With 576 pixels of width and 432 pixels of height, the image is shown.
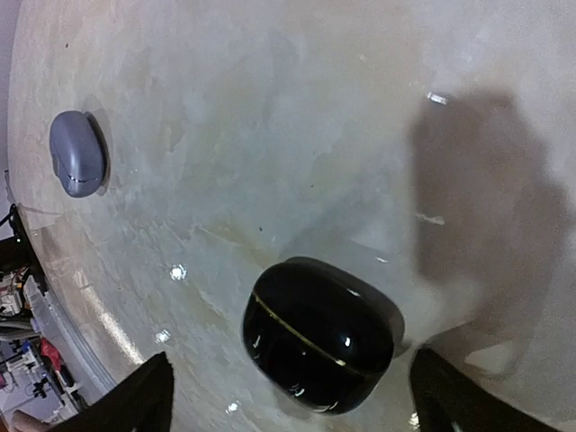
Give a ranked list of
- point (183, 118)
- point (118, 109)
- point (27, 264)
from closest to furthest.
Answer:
point (183, 118) → point (118, 109) → point (27, 264)

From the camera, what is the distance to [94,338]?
0.30 meters

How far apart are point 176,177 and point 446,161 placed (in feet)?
0.37

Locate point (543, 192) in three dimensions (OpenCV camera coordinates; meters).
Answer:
(0.069, -0.006, 0.064)

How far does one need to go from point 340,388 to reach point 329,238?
0.05 metres

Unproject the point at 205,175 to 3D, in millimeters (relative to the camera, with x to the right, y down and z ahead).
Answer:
(-35, -17, 126)

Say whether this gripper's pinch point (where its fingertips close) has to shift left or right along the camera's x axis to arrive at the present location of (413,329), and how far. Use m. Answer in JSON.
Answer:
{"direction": "right", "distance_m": 0.041}

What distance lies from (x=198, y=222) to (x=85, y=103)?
140 mm

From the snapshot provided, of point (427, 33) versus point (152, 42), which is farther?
point (152, 42)

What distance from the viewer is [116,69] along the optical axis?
147mm

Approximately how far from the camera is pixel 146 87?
0.14 meters

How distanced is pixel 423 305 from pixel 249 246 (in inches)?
2.74

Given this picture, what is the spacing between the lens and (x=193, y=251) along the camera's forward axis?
14.3 centimetres

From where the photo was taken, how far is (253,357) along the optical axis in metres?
0.10

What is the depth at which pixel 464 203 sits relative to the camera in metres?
0.08

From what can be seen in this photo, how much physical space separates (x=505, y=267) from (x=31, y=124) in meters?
0.45

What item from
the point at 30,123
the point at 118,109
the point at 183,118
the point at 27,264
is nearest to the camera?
the point at 183,118

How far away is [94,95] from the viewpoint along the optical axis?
16.6 cm

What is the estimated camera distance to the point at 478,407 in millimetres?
54

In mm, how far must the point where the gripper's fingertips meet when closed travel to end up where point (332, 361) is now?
16

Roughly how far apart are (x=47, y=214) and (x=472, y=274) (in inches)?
15.82

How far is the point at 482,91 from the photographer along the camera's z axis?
6.7 cm

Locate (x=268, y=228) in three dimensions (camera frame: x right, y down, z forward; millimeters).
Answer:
(-8, 5, 115)

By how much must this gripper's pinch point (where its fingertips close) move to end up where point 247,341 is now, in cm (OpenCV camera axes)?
(-1.6, -0.7, 1.2)

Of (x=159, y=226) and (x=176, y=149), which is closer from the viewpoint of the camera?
(x=176, y=149)

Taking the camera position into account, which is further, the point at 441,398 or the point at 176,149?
the point at 176,149

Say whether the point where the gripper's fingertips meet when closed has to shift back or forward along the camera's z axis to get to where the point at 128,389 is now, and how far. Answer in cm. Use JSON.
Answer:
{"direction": "back", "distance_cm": 2.6}
